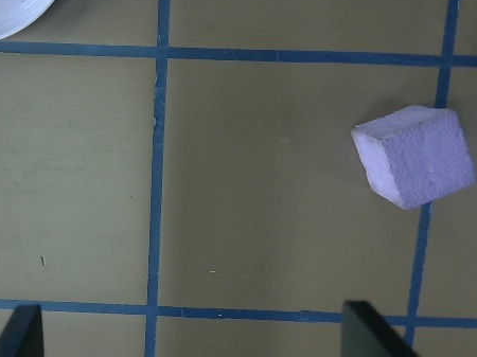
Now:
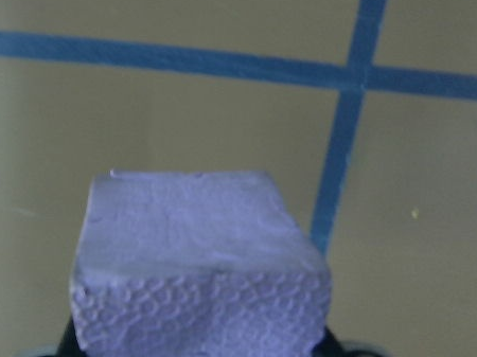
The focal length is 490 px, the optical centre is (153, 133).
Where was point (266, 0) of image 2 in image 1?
[402, 29]
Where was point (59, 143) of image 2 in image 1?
[304, 104]
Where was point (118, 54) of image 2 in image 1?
[334, 58]
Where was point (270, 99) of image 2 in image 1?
[406, 74]
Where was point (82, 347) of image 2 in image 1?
on the gripper
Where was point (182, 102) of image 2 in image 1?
[364, 79]
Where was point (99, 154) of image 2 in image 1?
[323, 108]
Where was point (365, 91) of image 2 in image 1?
[450, 68]
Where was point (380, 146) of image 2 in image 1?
[460, 95]
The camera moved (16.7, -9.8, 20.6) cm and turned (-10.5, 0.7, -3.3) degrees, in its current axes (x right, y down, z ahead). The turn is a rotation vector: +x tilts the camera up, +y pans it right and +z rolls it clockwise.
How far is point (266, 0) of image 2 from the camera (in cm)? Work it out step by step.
In image 1: (402, 29)
Lens distortion: small
Corrected for the turn = (402, 29) rotated by (10.5, -0.7, 3.3) degrees = (417, -53)
Parallax in x = 417 − 266 = 151 px
Pixels from centre = 417 − 153 = 264 px
Depth = (focal length × move right − pixels from centre × move ahead) / parallax = (490 × 16.7 − 264 × 20.6) / 151 = (8183 − 5438.4) / 151 = 2744.6 / 151 = 18.2 cm
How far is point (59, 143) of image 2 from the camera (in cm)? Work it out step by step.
In image 1: (304, 104)
Lens distortion: small
Corrected for the turn = (304, 104) rotated by (10.5, -0.7, 3.3) degrees = (305, 21)
Parallax in x = 305 − 59 = 246 px
Pixels from centre = 305 − 153 = 152 px
Depth = (focal length × move right − pixels from centre × move ahead) / parallax = (490 × 16.7 − 152 × 20.6) / 246 = (8183 − 3131.2) / 246 = 5051.8 / 246 = 20.5 cm
